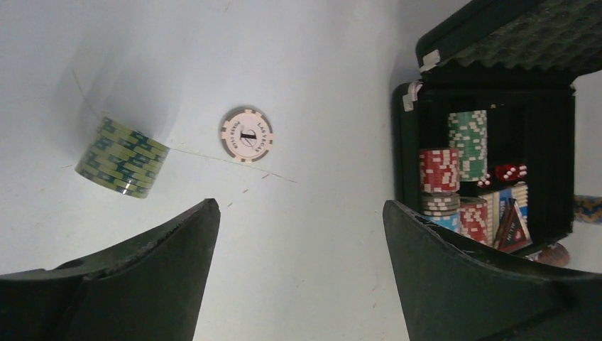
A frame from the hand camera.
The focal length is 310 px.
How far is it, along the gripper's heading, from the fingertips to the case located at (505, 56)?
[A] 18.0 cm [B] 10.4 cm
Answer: [A] 18.0 cm
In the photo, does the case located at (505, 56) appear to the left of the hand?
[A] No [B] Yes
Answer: [A] No
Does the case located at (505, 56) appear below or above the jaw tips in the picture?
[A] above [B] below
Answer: [A] above
